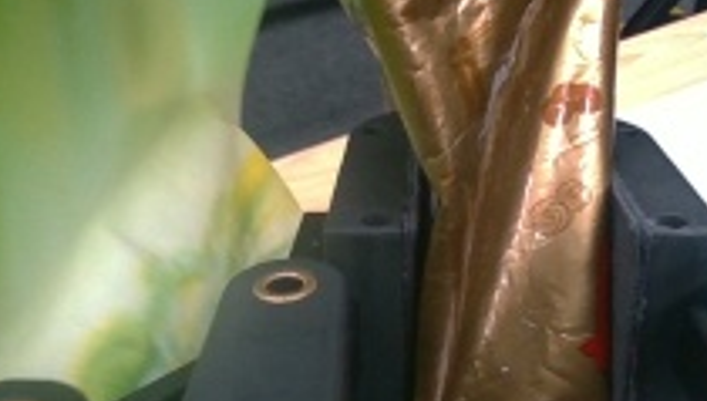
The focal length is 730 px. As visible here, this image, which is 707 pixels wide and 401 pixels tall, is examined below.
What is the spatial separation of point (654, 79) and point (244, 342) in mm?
390

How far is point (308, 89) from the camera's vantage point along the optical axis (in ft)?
5.132

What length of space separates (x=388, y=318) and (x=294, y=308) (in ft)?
0.048

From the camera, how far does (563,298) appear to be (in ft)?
0.272

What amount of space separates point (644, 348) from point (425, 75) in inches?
1.58

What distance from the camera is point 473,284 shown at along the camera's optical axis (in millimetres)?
84

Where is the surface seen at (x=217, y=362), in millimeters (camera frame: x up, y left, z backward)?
(-14, 12, -67)

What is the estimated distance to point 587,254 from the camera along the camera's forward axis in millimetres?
83

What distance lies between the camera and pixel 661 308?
3.05 inches

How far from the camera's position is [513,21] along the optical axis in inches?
3.39

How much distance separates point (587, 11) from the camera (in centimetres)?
8.5

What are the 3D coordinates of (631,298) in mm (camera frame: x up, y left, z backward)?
(-11, -31, -78)

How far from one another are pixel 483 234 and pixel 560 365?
18 millimetres

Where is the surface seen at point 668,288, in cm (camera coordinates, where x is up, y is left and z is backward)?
(-1.0, -3.5, -7.7)

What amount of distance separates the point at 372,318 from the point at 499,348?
1.5cm

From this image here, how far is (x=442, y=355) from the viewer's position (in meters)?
0.084

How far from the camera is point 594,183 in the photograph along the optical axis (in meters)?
0.083

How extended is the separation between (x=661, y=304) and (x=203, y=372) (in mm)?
48
